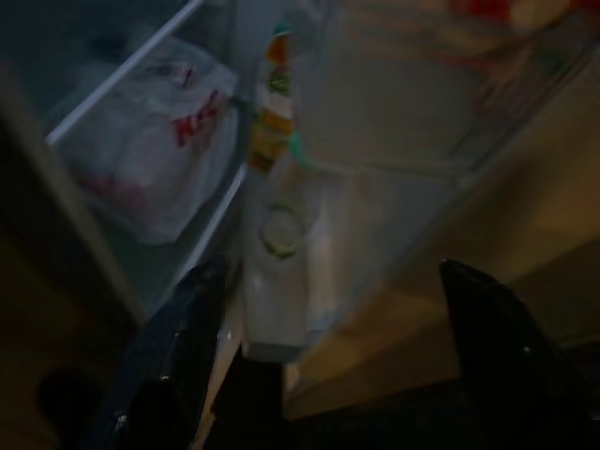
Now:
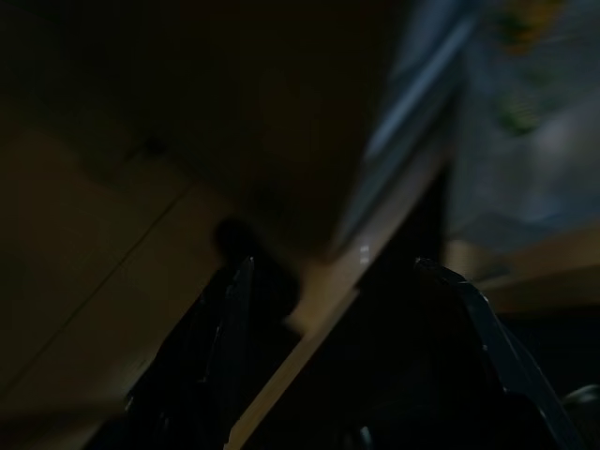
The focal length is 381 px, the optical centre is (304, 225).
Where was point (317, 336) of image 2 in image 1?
out of view
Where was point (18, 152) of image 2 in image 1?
out of view
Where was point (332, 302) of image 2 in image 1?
hidden
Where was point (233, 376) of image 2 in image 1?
on the gripper
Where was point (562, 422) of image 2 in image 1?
on the gripper
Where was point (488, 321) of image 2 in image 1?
on the gripper
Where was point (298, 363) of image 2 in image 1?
out of view
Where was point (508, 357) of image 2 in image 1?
on the gripper
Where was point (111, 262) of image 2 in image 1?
out of view
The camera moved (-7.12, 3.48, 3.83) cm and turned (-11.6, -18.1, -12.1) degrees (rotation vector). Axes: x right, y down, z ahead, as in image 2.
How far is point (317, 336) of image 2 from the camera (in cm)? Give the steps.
Same point in image 1: out of view, so can't triangulate
Depth ≈ 65.0 cm
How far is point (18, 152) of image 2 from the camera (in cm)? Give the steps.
Same point in image 1: out of view, so can't triangulate
Depth ≈ 82.3 cm
